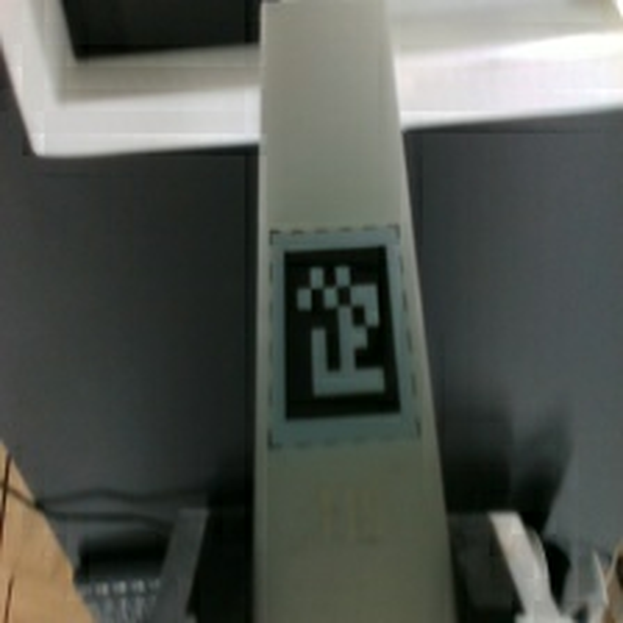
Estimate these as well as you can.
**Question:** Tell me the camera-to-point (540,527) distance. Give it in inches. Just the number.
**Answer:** 21.4

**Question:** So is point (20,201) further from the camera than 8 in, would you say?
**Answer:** yes

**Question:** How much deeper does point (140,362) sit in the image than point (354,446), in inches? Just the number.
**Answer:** 12.2

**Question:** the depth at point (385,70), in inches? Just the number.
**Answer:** 4.1

